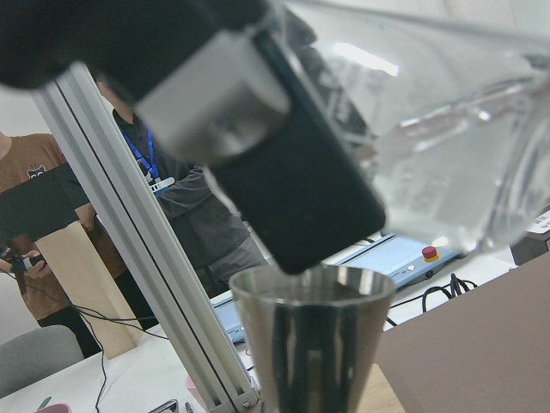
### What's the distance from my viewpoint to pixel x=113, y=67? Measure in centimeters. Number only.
10.2

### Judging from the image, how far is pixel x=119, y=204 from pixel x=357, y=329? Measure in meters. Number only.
0.394

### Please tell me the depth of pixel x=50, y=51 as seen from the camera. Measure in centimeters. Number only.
9.3

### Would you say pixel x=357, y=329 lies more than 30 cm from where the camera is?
nope

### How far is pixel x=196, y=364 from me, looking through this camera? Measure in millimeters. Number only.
506

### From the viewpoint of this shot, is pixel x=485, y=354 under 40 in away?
yep

